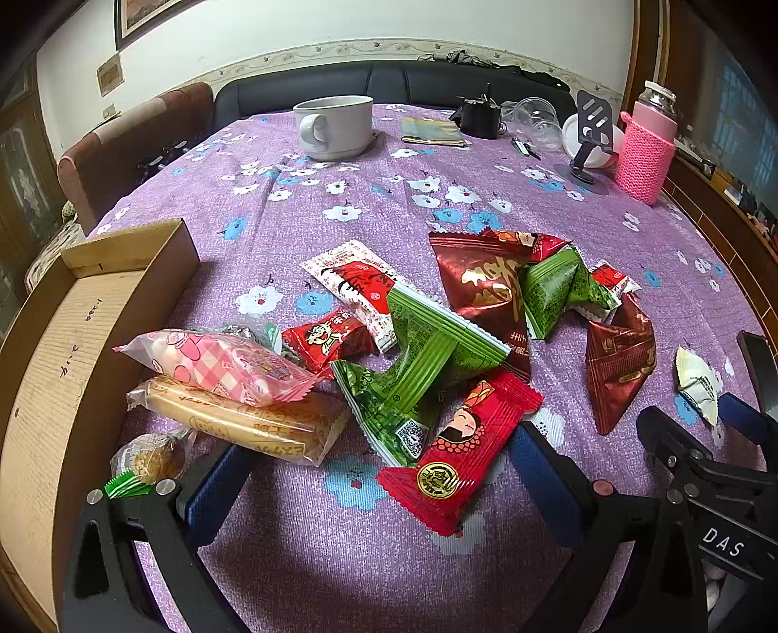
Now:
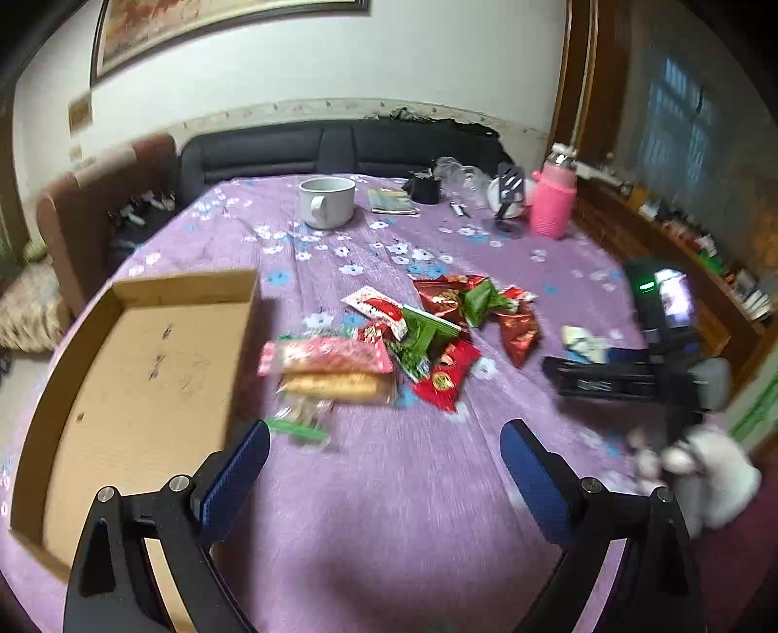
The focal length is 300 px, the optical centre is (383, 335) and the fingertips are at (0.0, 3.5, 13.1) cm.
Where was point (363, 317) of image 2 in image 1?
[331, 297]
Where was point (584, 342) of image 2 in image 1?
[700, 385]
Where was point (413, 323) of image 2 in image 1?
[403, 329]
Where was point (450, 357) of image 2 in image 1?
[472, 417]
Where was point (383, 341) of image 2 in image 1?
[335, 360]
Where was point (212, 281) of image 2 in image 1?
[136, 241]
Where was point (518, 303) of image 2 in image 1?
[619, 298]
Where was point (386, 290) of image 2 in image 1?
[387, 249]
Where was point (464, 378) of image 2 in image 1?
[496, 460]
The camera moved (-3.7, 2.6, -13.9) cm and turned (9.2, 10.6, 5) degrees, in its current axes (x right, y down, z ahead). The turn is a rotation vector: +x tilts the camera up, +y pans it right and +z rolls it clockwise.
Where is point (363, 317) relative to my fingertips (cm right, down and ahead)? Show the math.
In image 1: (331, 297)
Lens distortion: small
Without the rotation = (331, 297) rotated by (-9.2, -10.6, -5) degrees = (271, 352)
Parallax in x = 271 − 363 = -92 px
Pixels from centre = 271 − 383 = -112 px
Depth = (focal length × move right − pixels from centre × move ahead) ÷ parallax = (300 × (-3.7) − (-112) × (-13.9)) ÷ (-92) = (-1110 − 1556.8) ÷ (-92) = -2666.8 ÷ (-92) = 29.0 cm
Right of the camera = (x − centre x) × depth ÷ focal length = (363 − 383) × 29.0 ÷ 300 = -1.9 cm
Down from the camera = (y − centre y) × depth ÷ focal length = (317 − 335) × 29.0 ÷ 300 = -1.7 cm
Offset = (right, down, depth) − fingertips = (-1.9, -1.7, 29.0) − (0.0, 3.5, 13.1) = (-1.9, -5.2, 15.9) cm
If I closed now, would that point be between the fingertips? no
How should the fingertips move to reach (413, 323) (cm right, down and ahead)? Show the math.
In image 1: (403, 329)
Lens distortion: small
Without the rotation = (403, 329) rotated by (-9.2, -10.6, -5) degrees = (349, 378)
Parallax in x = 349 − 413 = -64 px
Pixels from centre = 349 − 383 = -34 px
Depth = (focal length × move right − pixels from centre × move ahead) ÷ parallax = (300 × (-3.7) − (-34) × (-13.9)) ÷ (-64) = (-1110 − 472.6) ÷ (-64) = -1582.6 ÷ (-64) = 24.7 cm
Right of the camera = (x − centre x) × depth ÷ focal length = (413 − 383) × 24.7 ÷ 300 = 2.5 cm
Down from the camera = (y − centre y) × depth ÷ focal length = (323 − 335) × 24.7 ÷ 300 = -1.0 cm
Offset = (right, down, depth) − fingertips = (2.5, -1.0, 24.7) − (0.0, 3.5, 13.1) = (2.5, -4.5, 11.6) cm
If I closed now, would that point be between the fingertips? no
